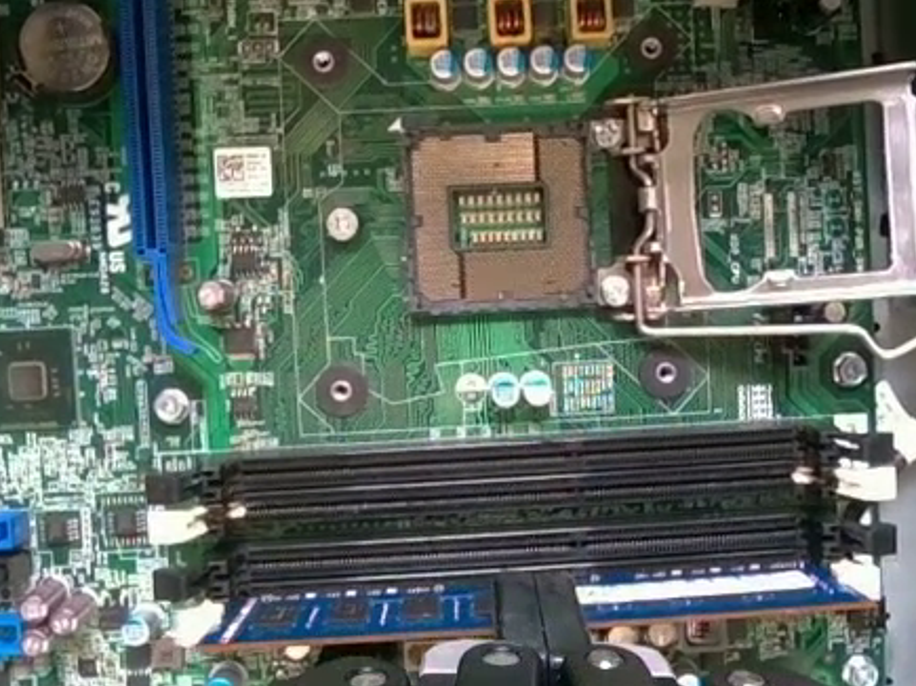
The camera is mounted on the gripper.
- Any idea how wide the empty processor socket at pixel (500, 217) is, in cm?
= 4.0
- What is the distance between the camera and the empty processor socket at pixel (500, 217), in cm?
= 19.0
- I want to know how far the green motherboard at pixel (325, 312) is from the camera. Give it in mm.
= 190
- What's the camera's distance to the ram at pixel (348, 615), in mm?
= 174
